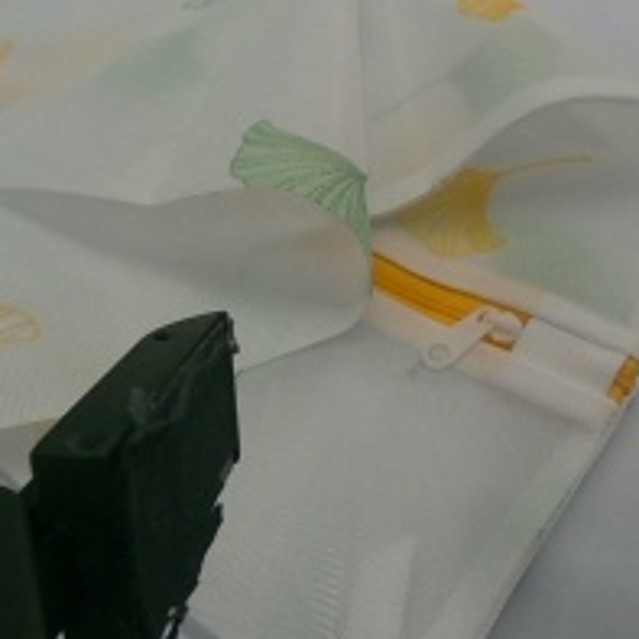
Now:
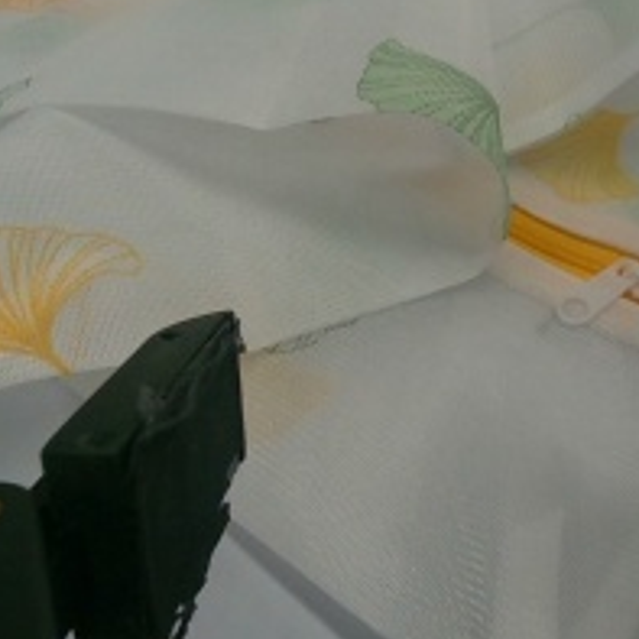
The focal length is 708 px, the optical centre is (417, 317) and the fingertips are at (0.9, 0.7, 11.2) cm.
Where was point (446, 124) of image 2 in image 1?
[305, 197]
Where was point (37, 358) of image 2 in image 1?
out of view
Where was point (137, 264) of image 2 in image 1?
[35, 331]
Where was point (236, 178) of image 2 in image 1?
[126, 248]
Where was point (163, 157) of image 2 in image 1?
[58, 232]
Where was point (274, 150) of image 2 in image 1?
[162, 223]
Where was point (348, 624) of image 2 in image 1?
out of view
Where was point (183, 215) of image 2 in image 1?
[76, 284]
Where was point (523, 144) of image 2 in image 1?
[398, 205]
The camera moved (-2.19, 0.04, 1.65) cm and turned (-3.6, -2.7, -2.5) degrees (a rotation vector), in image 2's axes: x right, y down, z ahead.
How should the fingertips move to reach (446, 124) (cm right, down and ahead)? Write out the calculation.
In image 1: (305, 197)
Lens distortion: small
With the camera's turn undone = (305, 197) rotated by (3.6, 2.7, 2.5) degrees = (344, 147)
Parallax in x = 344 - 446 = -102 px
Pixels from centre = 344 - 417 = -73 px
Depth = (focal length · move right - pixels from centre · move ahead) / parallax = (708 · (-2.19) - (-73) · 1.65) / (-102) = (-1550.52 - (-120.45)) / (-102) = -1430.07 / (-102) = 14.0 cm
Right of the camera = (x - centre x) · depth / focal length = (446 - 417) · 14.0 / 708 = 0.6 cm
Down from the camera = (y - centre y) · depth / focal length = (124 - 317) · 14.0 / 708 = -3.8 cm
From the fingertips = (right, down, depth) - fingertips = (0.6, -3.8, 14.0) - (0.9, 0.7, 11.2) = (-0.3, -4.5, 2.8) cm
If I closed now, would that point be between the fingertips? no
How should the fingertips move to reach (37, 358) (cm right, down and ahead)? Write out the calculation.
In image 1: out of view, so can't triangulate
Estimated depth ≈ 13.4 cm
Right of the camera = (x - centre x) · depth / focal length = (37 - 417) · 13.4 / 708 = -7.2 cm
Down from the camera = (y - centre y) · depth / focal length = (358 - 317) · 13.4 / 708 = 0.8 cm
From the fingertips = (right, down, depth) - fingertips = (-7.2, 0.8, 13.4) - (0.9, 0.7, 11.2) = (-8.1, 0.1, 2.2) cm
If I closed now, would that point be between the fingertips? no
